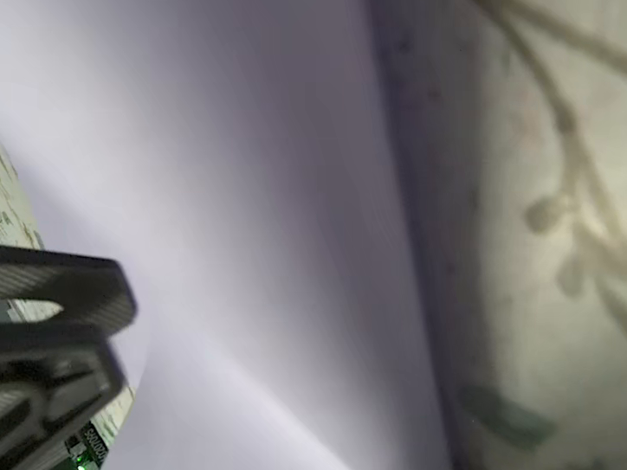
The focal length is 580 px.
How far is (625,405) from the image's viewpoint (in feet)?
0.169

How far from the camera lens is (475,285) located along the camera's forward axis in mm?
61

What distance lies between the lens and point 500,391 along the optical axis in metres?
0.065

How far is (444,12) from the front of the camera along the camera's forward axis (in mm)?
49

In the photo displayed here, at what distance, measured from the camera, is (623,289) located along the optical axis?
0.047 metres

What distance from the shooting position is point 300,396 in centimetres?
10.0

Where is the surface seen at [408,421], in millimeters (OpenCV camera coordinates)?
(13, 23, 78)

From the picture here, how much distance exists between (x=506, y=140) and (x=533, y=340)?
0.77 inches

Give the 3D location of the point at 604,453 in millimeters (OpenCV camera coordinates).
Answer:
(29, 20, 56)

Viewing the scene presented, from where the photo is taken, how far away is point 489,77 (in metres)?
0.048

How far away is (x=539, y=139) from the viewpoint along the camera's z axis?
47mm

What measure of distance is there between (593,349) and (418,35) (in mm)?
31

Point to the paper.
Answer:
[151,71]
